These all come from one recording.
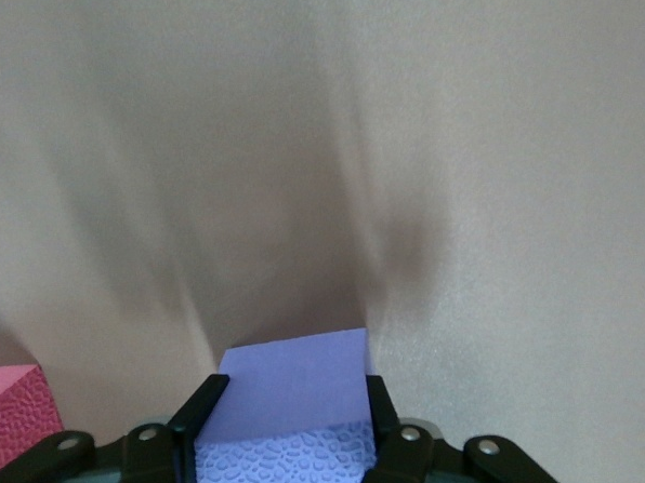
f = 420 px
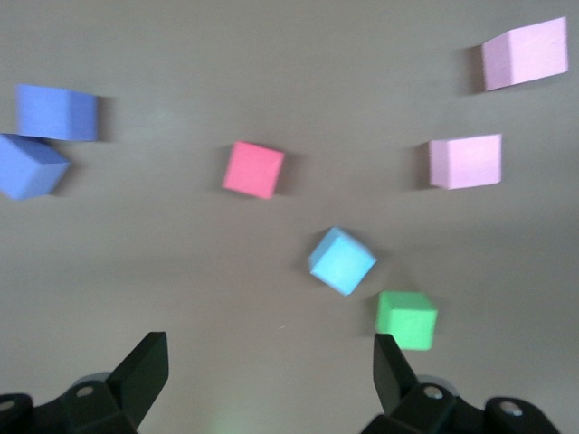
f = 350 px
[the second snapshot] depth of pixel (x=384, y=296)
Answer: Pixel (x=384, y=296) sits 521 mm from the camera.
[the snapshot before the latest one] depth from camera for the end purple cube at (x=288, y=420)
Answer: Seen from the camera, the end purple cube at (x=288, y=420) lies at a depth of 125 mm.
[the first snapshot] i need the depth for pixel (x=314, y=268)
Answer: The z-distance from the camera to pixel (x=314, y=268) is 164 mm.
